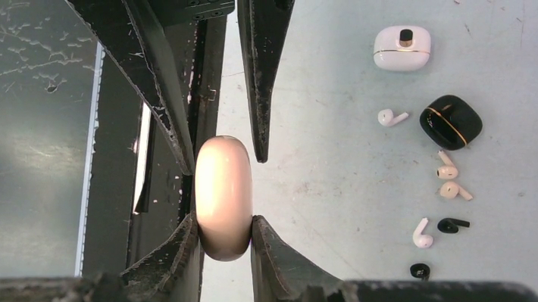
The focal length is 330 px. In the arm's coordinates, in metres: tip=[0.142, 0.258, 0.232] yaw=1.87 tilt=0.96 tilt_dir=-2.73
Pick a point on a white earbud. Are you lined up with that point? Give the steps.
White earbud: pixel (423, 240)
Spot straight below the gripper: (225, 221)
Offset right in the image ≈ 0.167 m
Offset up in the image ≈ -0.031 m
Image right, in the arm's axes = (cos(yaw), sin(yaw)) = (cos(1.87), sin(1.87)) = (-0.295, 0.956)
Image up, in the arm's axes = (-sin(yaw), cos(yaw)) = (-0.956, -0.295)
Move = offset right × image right + offset up × image up = 0.167 × (-0.295, 0.956) + (-0.031) × (-0.956, -0.295) = (-0.020, 0.169) m
Target = tip + move = (0.142, 0.258) + (-0.020, 0.169) = (0.122, 0.427) m
Distance to move = √((-0.020)² + 0.169²) = 0.170 m
Lined up (within 0.02 m)? 0.170 ≥ 0.02, so no
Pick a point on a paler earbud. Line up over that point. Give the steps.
Paler earbud: pixel (452, 189)
Spot straight below the gripper: (225, 221)
Offset right in the image ≈ 0.197 m
Offset up in the image ≈ 0.021 m
Image right, in the arm's axes = (cos(yaw), sin(yaw)) = (cos(1.87), sin(1.87)) = (-0.295, 0.956)
Image up, in the arm's axes = (-sin(yaw), cos(yaw)) = (-0.956, -0.295)
Move = offset right × image right + offset up × image up = 0.197 × (-0.295, 0.956) + 0.021 × (-0.956, -0.295) = (-0.078, 0.182) m
Target = tip + move = (0.142, 0.258) + (-0.078, 0.182) = (0.064, 0.440) m
Distance to move = √((-0.078)² + 0.182²) = 0.198 m
Already lined up (within 0.02 m)? 0.198 ≥ 0.02, so no
